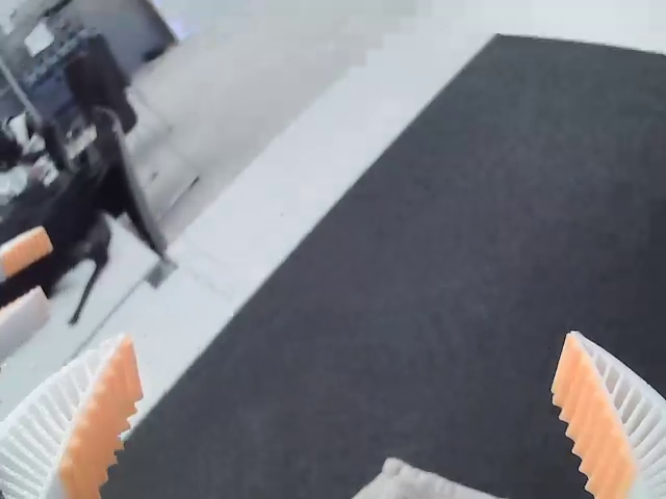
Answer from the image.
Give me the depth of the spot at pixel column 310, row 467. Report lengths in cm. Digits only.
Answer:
42.3
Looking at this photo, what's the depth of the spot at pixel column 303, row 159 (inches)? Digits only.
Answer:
30.2
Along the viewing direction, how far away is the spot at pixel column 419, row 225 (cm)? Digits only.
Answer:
56.1
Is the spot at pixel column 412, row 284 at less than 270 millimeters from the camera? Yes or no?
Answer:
No.
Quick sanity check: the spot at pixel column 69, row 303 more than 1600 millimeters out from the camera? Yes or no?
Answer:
No.
